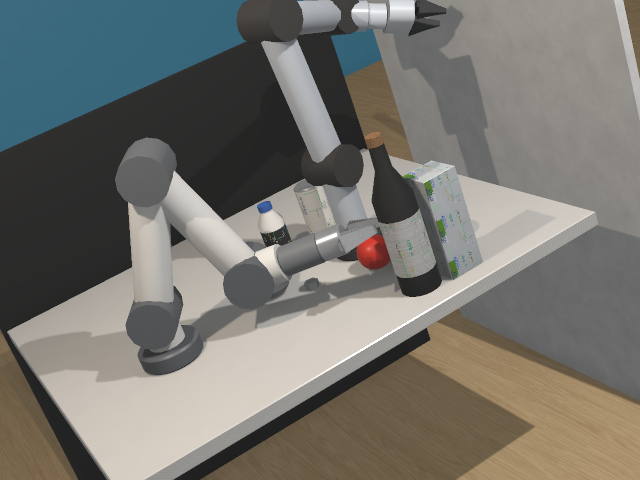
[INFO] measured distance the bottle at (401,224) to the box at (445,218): 0.1 m
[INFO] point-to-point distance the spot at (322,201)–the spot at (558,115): 0.5 m
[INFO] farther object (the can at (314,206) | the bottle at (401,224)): The can
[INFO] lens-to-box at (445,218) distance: 1.8 m
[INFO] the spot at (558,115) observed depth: 2.1 m
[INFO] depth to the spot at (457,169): 2.6 m
